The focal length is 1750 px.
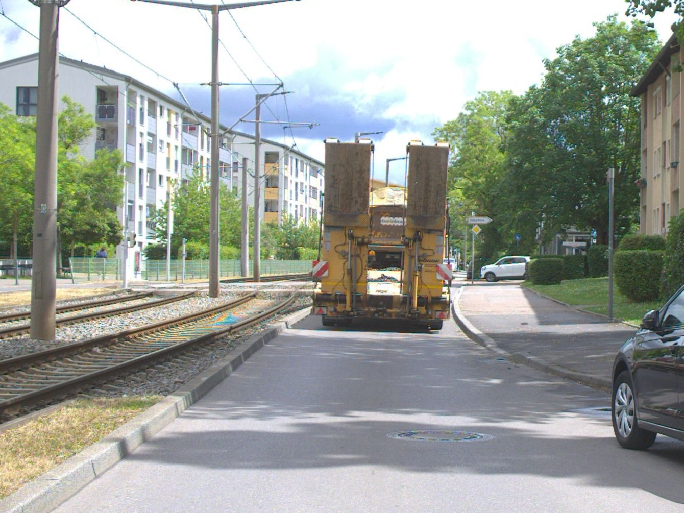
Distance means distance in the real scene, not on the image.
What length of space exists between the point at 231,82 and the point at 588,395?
134 feet

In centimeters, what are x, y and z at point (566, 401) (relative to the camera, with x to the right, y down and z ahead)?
(233, 150, 1809)

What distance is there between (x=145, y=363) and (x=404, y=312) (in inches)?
315

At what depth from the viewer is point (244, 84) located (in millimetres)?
58939

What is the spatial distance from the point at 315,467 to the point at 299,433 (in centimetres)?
241

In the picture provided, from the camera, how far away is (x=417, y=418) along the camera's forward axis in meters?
15.7

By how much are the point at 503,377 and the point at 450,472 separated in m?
9.39

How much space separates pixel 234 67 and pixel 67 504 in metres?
49.4

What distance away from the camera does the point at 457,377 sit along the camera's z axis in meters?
21.0

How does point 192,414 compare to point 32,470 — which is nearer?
point 32,470

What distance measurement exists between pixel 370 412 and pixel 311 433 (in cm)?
192

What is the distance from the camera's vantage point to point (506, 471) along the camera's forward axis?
12020mm

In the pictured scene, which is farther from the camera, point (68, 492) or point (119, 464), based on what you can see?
point (119, 464)

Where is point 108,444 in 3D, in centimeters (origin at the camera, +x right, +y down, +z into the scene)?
(-169, 135, 1269)

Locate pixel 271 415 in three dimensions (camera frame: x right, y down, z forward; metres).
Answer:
(-0.64, 1.43, 15.92)

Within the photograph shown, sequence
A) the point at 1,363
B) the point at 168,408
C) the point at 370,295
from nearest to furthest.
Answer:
the point at 168,408 → the point at 1,363 → the point at 370,295

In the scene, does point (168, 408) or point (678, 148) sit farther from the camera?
point (678, 148)

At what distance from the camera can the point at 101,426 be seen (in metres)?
13.8

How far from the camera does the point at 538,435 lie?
14386mm

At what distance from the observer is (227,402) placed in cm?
1712

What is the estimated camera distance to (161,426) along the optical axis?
44.8ft

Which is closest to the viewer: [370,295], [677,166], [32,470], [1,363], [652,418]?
[32,470]

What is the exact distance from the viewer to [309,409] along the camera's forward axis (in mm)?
16648
